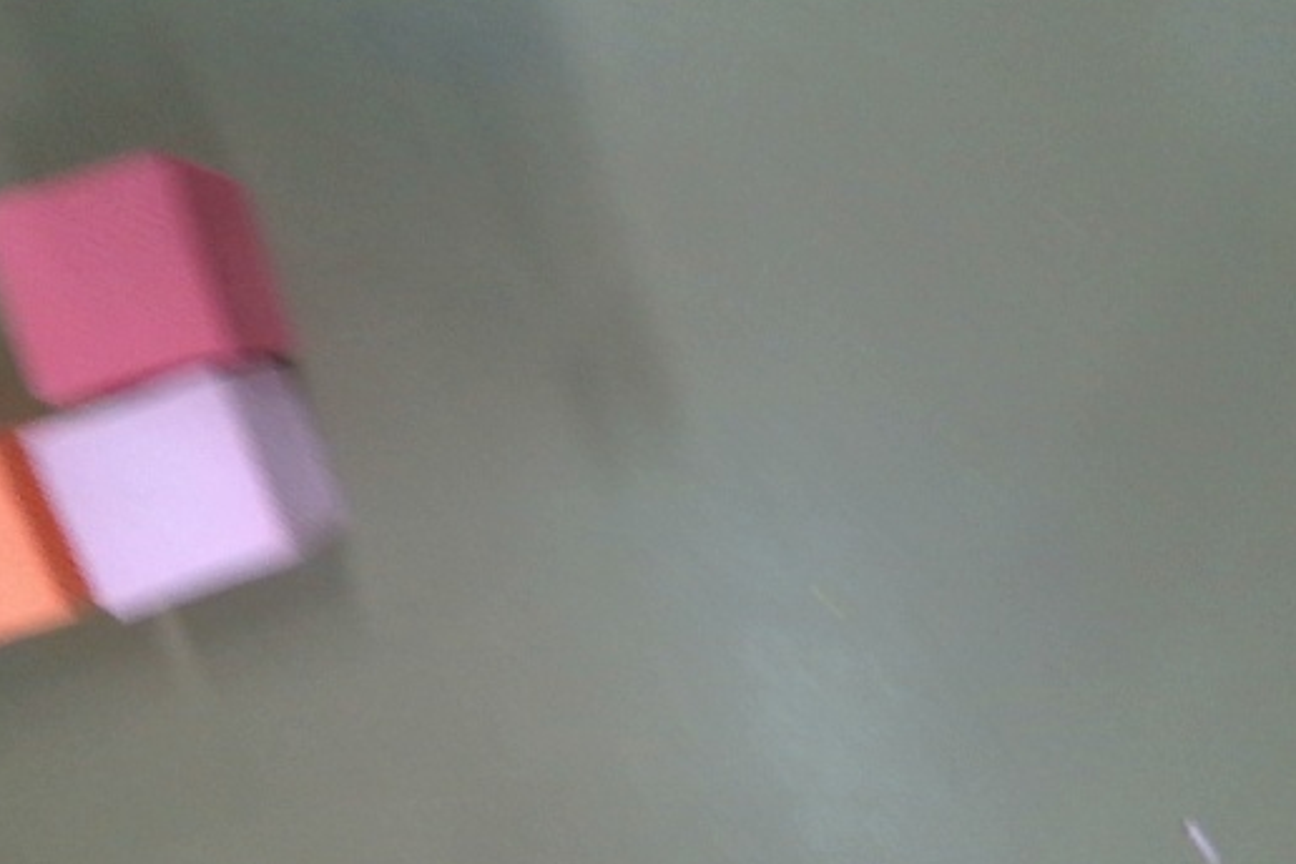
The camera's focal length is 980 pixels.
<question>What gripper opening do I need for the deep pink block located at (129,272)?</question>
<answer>roughly 8.3 centimetres</answer>
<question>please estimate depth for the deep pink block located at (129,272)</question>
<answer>The camera is 28.5 centimetres from the deep pink block located at (129,272).</answer>
